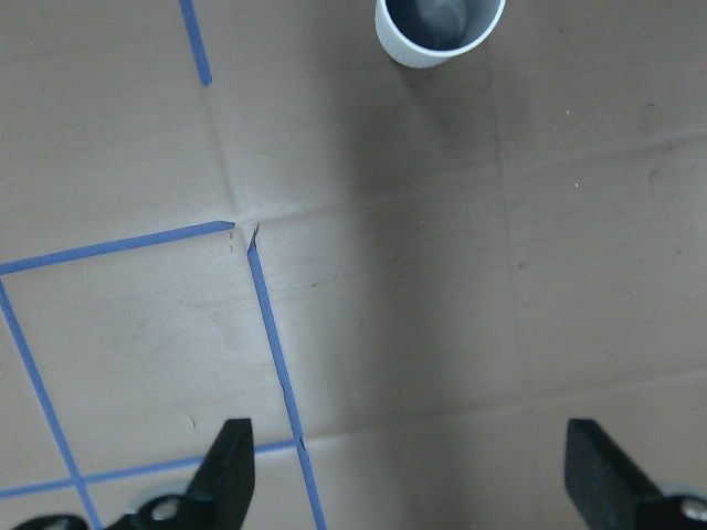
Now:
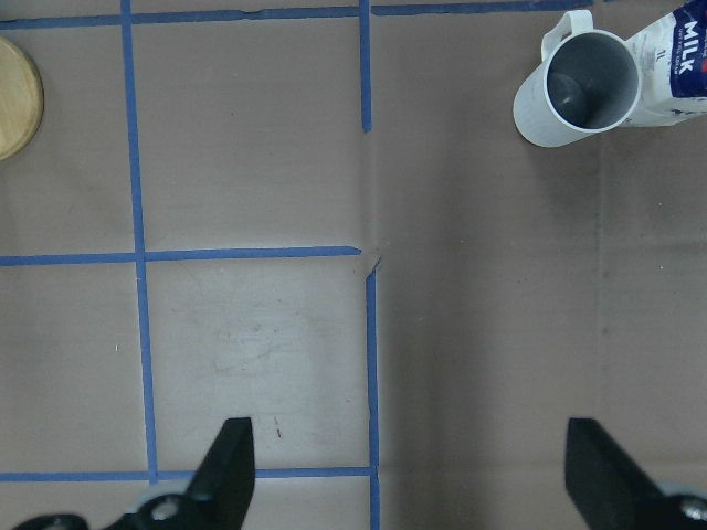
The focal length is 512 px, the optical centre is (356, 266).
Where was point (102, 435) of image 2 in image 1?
[14, 454]
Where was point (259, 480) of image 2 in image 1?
[185, 470]
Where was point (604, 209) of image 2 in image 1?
[503, 129]
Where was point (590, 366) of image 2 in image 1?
[508, 304]
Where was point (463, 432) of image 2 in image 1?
[383, 391]
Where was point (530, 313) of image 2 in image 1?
[435, 259]
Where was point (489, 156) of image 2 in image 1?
[359, 87]
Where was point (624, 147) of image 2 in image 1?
[518, 49]
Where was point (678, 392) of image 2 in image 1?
[606, 316]
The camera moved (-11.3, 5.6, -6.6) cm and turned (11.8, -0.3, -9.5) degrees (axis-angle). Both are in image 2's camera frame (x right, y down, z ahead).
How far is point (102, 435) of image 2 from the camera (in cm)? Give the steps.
Match in image 1: (14, 454)
Lens distortion: small
Corrected for the turn = (14, 454) rotated by (-11.8, 0.3, 9.5) degrees = (-51, 516)
Shift in x = -51 - 102 = -153 px
Pixels from centre = -51 - 356 = -407 px
Depth = (focal length × move right - pixels from centre × move ahead) / shift = (512 × (-11.3) - (-407) × (-6.6)) / (-153) = (-5785.6 - 2686.2) / (-153) = -8471.8 / (-153) = 55.4 cm
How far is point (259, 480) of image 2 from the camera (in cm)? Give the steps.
Match in image 1: (185, 470)
Lens distortion: small
Corrected for the turn = (185, 470) rotated by (-11.8, 0.3, 9.5) degrees = (126, 568)
Shift in x = 126 - 259 = -133 px
Pixels from centre = 126 - 356 = -230 px
Depth = (focal length × move right - pixels from centre × move ahead) / shift = (512 × (-11.3) - (-230) × (-6.6)) / (-133) = (-5785.6 - 1518) / (-133) = -7303.6 / (-133) = 54.9 cm
